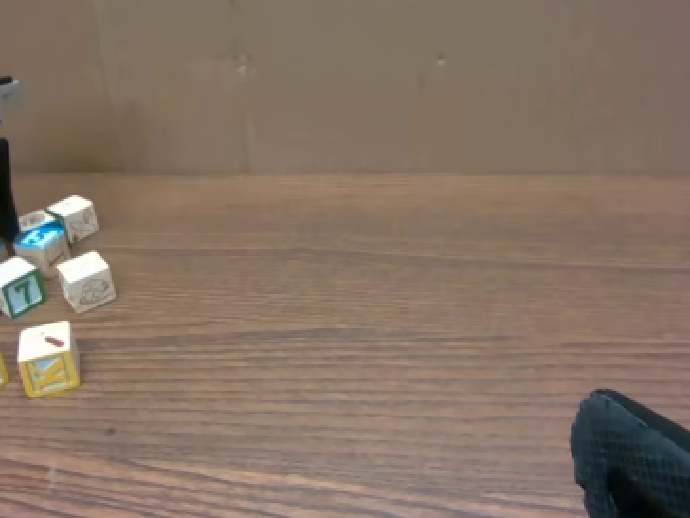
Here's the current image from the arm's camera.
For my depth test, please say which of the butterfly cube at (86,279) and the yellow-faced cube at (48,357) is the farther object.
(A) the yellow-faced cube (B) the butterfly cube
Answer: (B)
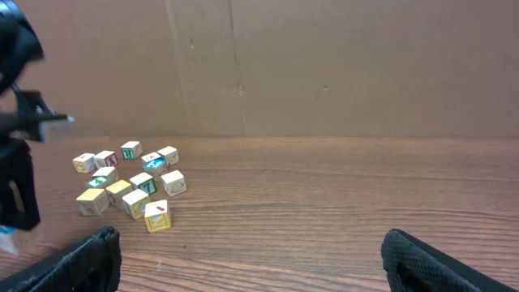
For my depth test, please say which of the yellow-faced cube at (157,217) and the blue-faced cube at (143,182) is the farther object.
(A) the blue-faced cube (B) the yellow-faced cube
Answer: (A)
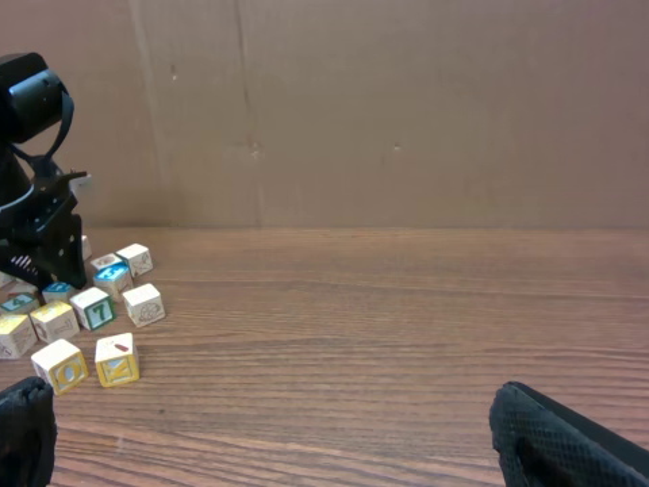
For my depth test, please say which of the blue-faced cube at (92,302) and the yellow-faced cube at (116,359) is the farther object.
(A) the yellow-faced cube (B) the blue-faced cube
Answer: (B)
